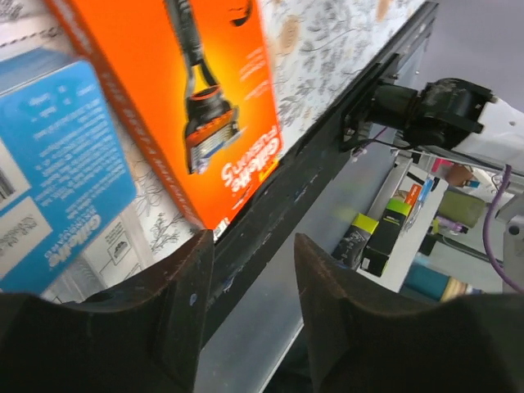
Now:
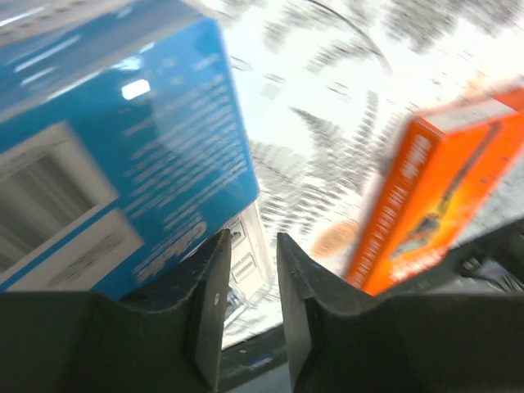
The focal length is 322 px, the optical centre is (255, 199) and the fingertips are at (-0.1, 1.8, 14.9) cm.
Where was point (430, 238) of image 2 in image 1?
[234, 121]
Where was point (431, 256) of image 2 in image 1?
[272, 144]
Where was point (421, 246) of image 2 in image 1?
[231, 138]
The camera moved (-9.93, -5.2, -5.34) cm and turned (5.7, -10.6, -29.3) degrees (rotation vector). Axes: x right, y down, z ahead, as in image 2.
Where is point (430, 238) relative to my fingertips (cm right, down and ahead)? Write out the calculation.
In image 1: (234, 121)
Lens distortion: small
With the camera's turn undone = (234, 121) rotated by (-5.7, 10.6, 29.3) degrees = (324, 167)
Parallax in x = 324 - 430 = -106 px
Pixels from centre = 324 - 255 = 69 px
Depth = (focal length · move right - pixels from centre · move ahead) / parallax = (322 · (-9.93) - 69 · (-5.34)) / (-106) = (-3197.46 - (-368.46)) / (-106) = -2829 / (-106) = 26.7 cm
Right of the camera ≈ 14.7 cm
Down from the camera ≈ 3.2 cm
Offset = (right, down, depth) - fingertips = (14.7, 3.2, 26.7) - (-0.1, 1.8, 14.9) = (14.8, 1.4, 11.8) cm
Between the fingers? no
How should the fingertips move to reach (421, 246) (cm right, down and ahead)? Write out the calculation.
In image 1: (231, 138)
Lens distortion: small
With the camera's turn undone = (231, 138) rotated by (-5.7, 10.6, 29.3) degrees = (313, 180)
Parallax in x = 313 - 421 = -108 px
Pixels from centre = 313 - 255 = 58 px
Depth = (focal length · move right - pixels from centre · move ahead) / parallax = (322 · (-9.93) - 58 · (-5.34)) / (-108) = (-3197.46 - (-309.72)) / (-108) = -2887.74 / (-108) = 26.7 cm
Right of the camera = (x - centre x) · depth / focal length = (421 - 255) · 26.7 / 322 = 13.8 cm
Down from the camera = (y - centre y) · depth / focal length = (246 - 199) · 26.7 / 322 = 3.9 cm
Offset = (right, down, depth) - fingertips = (13.8, 3.9, 26.7) - (-0.1, 1.8, 14.9) = (13.9, 2.1, 11.8) cm
Between the fingers? no
